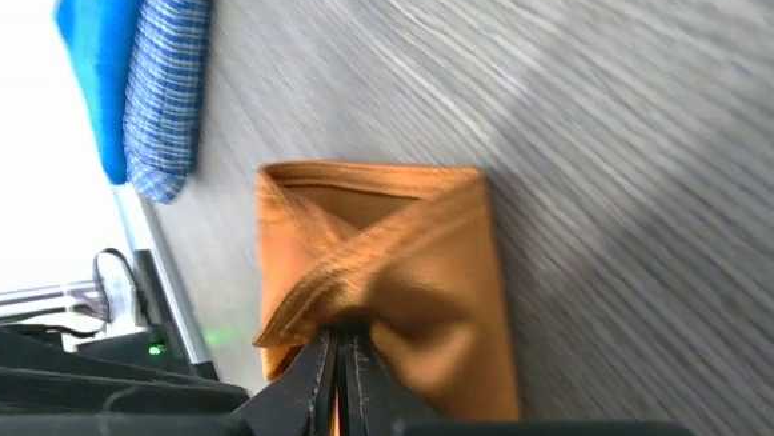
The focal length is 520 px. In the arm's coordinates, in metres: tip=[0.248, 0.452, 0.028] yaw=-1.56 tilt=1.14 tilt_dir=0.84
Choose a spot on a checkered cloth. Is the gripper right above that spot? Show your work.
Checkered cloth: at (171, 39)
Going straight down, the gripper lands at: (339, 342)
Gap right in the image ≈ -0.125 m
Gap up in the image ≈ 0.103 m
Image right, in the arm's axes = (cos(yaw), sin(yaw)) = (cos(-1.56), sin(-1.56)) = (0.011, -1.000)
Image up, in the arm's axes = (-sin(yaw), cos(yaw)) = (1.000, 0.011)
Move = gap right * image right + gap up * image up = -0.125 * (0.011, -1.000) + 0.103 * (1.000, 0.011) = (0.102, 0.126) m
New position = tip + move = (0.248, 0.452) + (0.102, 0.126) = (0.350, 0.578) m
Length of the move = sqrt(0.102^2 + 0.126^2) = 0.162 m
Lined up (within 0.02 m)? 0.162 >= 0.02, so no
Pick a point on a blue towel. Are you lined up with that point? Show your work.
Blue towel: at (97, 12)
Going straight down, the gripper lands at: (339, 342)
Gap right in the image ≈ -0.170 m
Gap up in the image ≈ 0.122 m
Image right, in the arm's axes = (cos(yaw), sin(yaw)) = (cos(-1.56), sin(-1.56)) = (0.011, -1.000)
Image up, in the arm's axes = (-sin(yaw), cos(yaw)) = (1.000, 0.011)
Move = gap right * image right + gap up * image up = -0.170 * (0.011, -1.000) + 0.122 * (1.000, 0.011) = (0.120, 0.171) m
New position = tip + move = (0.248, 0.452) + (0.120, 0.171) = (0.368, 0.623) m
Length of the move = sqrt(0.120^2 + 0.171^2) = 0.209 m
Lined up (within 0.02 m)? 0.209 >= 0.02, so no
